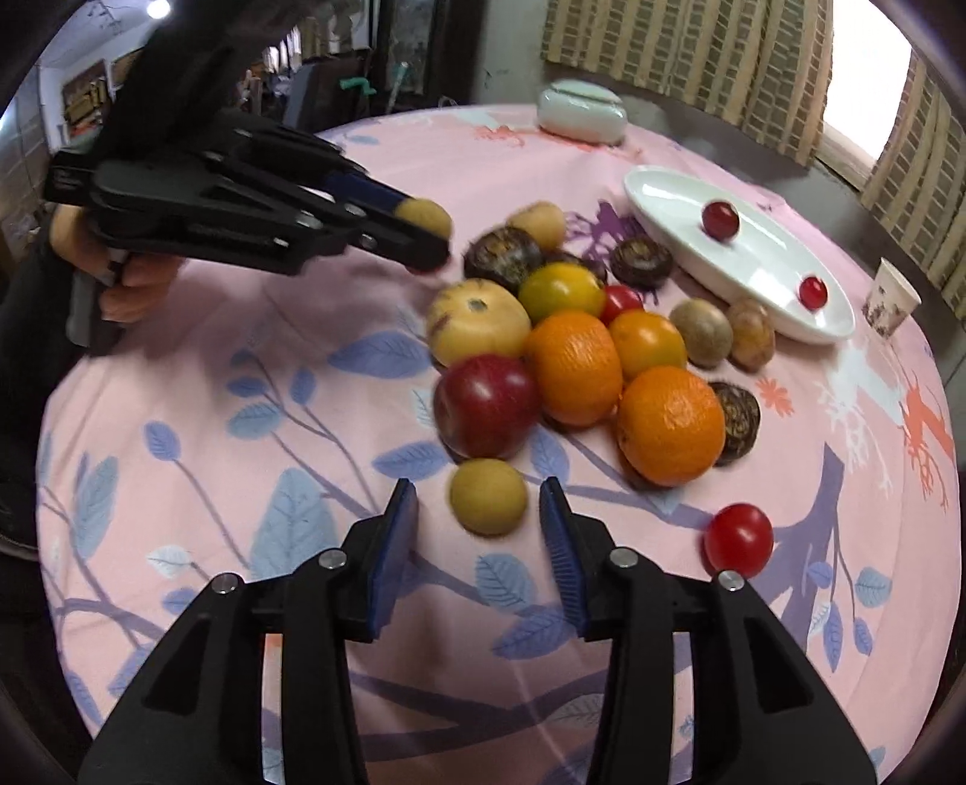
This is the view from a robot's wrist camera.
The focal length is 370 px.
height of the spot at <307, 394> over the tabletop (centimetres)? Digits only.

0.0

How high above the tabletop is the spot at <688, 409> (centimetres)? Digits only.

3.9

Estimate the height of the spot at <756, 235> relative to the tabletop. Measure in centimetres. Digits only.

2.2

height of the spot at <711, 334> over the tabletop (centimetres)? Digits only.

2.3

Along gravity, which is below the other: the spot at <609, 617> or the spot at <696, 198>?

spot at <696, 198>

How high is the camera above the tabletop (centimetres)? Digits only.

12.9

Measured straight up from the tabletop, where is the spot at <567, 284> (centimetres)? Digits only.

3.2

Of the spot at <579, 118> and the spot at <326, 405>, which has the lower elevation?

spot at <326, 405>

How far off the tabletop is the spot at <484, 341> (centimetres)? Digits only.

2.4

